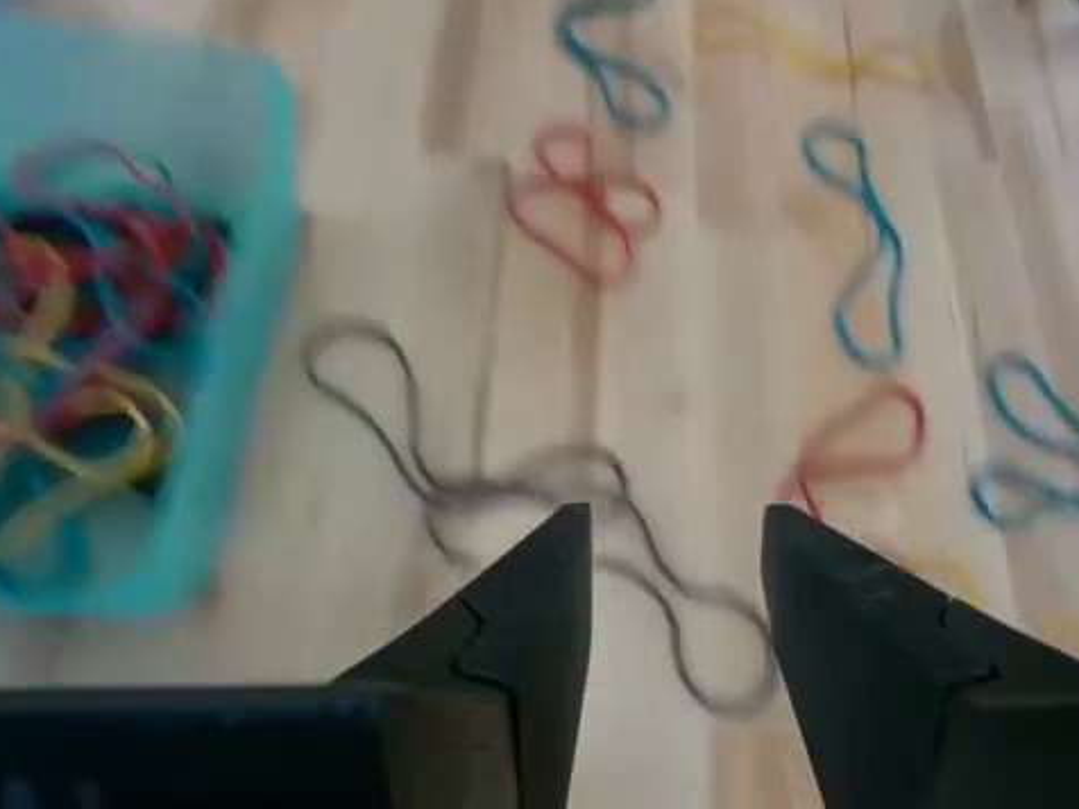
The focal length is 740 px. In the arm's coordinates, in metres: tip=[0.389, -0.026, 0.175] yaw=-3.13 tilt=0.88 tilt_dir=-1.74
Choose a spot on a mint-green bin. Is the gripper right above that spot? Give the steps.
Mint-green bin: at (5, 82)
Going straight down, the gripper lands at: (545, 694)
Offset right in the picture ≈ -0.208 m
Offset up in the picture ≈ 0.188 m
Picture right, in the arm's axes = (cos(yaw), sin(yaw)) = (cos(-3.13), sin(-3.13)) = (-1.000, -0.012)
Picture up, in the arm's axes = (-sin(yaw), cos(yaw)) = (0.012, -1.000)
Move = offset right * picture right + offset up * picture up = -0.208 * (-1.000, -0.012) + 0.188 * (0.012, -1.000) = (0.210, -0.186) m
Goal = tip + move = (0.389, -0.026) + (0.210, -0.186) = (0.599, -0.212) m
Distance to move = sqrt(0.210^2 + (-0.186)^2) = 0.281 m
Lined up (within 0.02 m)? 0.281 >= 0.02, so no
